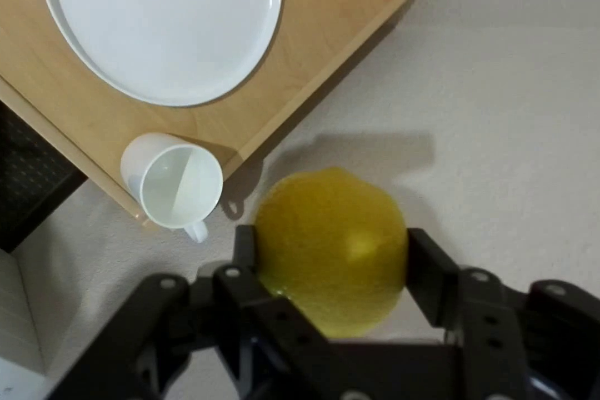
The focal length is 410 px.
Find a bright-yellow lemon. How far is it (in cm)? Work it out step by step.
Pixel: (331, 250)
Edges: (268, 193), (398, 299)
Apparent size = √((398 - 268)² + (299 - 193)²) = 168 px
Real size ≈ 6.3 cm
Depth = focal length × real size / apparent size = 410 × 6.3 / 168 = 15.4 cm
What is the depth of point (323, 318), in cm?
14.5
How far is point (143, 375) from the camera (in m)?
0.086
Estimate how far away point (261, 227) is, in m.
0.154
